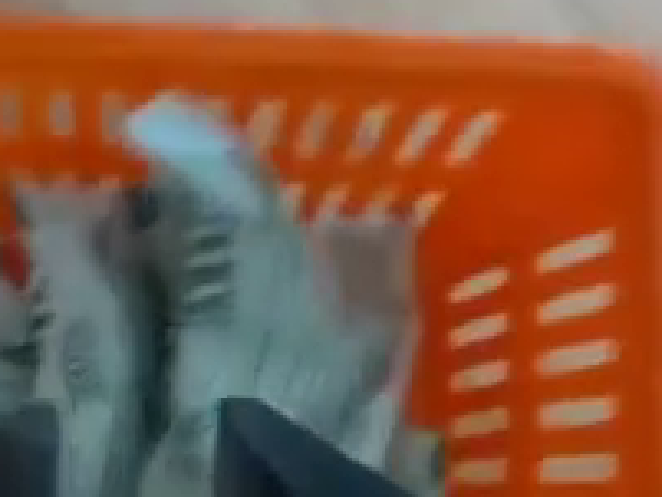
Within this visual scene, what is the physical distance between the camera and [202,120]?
138 millimetres

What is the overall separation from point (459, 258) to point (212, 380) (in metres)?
0.056

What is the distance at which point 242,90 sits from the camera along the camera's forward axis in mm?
140

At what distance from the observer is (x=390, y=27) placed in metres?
0.201

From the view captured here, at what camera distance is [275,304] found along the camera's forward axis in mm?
139

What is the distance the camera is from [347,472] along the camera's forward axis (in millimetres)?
90

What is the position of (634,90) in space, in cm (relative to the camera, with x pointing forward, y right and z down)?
(14.0, 3.4, -1.9)

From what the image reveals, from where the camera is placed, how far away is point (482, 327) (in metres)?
0.172

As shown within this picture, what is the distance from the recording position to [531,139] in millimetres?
151

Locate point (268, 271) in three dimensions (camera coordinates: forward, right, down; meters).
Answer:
(0.140, -0.008, 0.003)

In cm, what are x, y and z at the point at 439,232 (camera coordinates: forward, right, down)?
(17.9, 1.6, -0.3)

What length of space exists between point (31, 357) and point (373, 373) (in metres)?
0.050

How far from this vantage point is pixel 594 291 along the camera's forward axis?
14.8 centimetres

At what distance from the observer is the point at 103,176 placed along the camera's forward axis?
0.517 ft

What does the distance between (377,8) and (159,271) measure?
7.5 centimetres

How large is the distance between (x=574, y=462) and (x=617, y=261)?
0.086 feet

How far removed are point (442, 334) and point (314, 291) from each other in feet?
0.145
